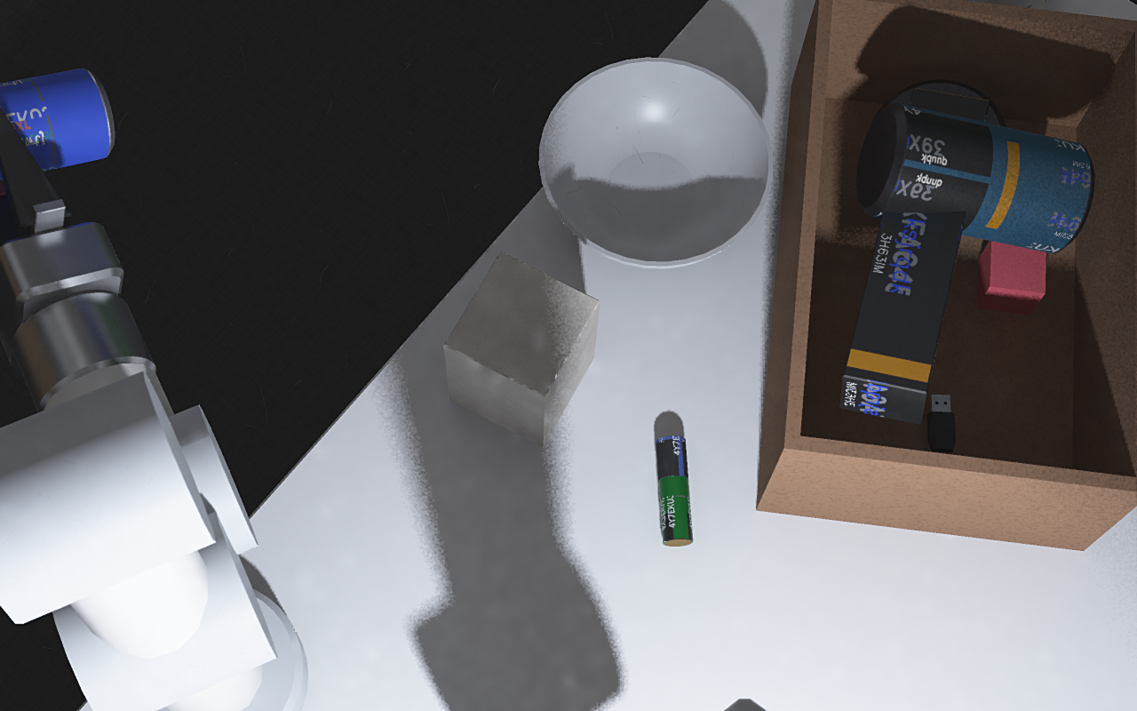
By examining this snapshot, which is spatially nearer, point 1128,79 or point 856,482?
point 856,482

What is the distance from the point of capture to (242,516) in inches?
33.61

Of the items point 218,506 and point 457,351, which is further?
point 457,351

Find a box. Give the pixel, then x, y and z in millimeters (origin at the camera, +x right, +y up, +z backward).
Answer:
[906,297], at (187, 32, -942)

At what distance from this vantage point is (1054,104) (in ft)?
3.663

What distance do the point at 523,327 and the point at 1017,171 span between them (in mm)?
293

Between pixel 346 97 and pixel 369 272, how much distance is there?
21.9 cm

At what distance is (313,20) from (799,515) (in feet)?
3.723

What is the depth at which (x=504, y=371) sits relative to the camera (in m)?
0.969

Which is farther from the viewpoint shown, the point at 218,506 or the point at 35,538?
the point at 218,506

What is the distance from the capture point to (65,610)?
0.804 meters

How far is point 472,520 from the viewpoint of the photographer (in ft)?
3.385

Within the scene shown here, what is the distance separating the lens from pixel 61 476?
0.687 m

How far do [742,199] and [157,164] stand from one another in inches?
38.94

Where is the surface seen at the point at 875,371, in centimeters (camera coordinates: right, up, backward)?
(16.6, -0.8, -92.1)

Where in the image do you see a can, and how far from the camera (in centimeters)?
(976,177), 95.8 centimeters

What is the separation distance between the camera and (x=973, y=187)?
95.9 centimetres

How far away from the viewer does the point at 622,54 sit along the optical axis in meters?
1.961

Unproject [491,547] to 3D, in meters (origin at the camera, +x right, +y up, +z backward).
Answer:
(-0.046, -0.115, -1.026)
